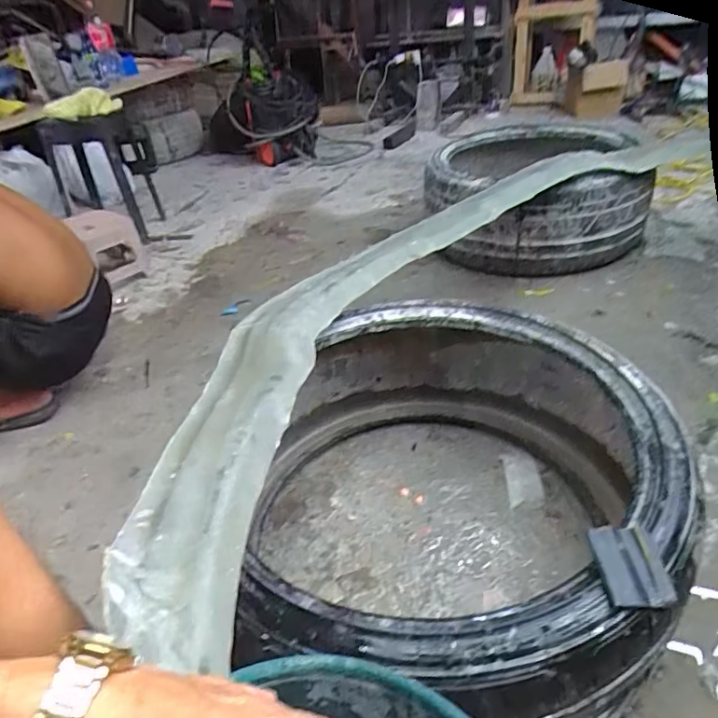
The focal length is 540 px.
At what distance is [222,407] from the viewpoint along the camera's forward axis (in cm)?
67.1

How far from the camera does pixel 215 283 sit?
169.2 centimetres

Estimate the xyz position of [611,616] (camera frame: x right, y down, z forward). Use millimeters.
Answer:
(218, 223, 466)

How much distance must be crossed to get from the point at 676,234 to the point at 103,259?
186.3 centimetres

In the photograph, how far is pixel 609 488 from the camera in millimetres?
833

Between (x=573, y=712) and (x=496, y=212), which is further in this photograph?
(x=496, y=212)

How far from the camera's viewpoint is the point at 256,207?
2.465 m

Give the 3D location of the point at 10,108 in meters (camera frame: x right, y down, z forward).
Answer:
(-1.345, -0.967, 2.086)

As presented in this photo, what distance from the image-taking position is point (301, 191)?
2401 mm

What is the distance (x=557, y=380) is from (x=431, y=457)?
0.256m

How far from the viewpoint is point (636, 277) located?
1.443 metres

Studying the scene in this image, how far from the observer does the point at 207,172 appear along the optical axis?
2.723 metres

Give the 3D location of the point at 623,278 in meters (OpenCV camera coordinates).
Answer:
(0.711, -0.217, 1.453)

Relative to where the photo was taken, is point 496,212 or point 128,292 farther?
point 128,292

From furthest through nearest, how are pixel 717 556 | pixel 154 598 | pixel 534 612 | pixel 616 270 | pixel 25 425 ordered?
pixel 616 270, pixel 25 425, pixel 717 556, pixel 534 612, pixel 154 598

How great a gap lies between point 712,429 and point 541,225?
665 mm

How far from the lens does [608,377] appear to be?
728 mm

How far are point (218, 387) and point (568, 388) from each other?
0.566 m

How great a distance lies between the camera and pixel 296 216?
2.122 m

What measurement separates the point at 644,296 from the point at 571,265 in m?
0.202

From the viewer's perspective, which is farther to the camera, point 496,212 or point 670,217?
point 670,217

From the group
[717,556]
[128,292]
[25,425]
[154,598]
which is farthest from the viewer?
[128,292]

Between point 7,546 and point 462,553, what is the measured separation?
58.2cm
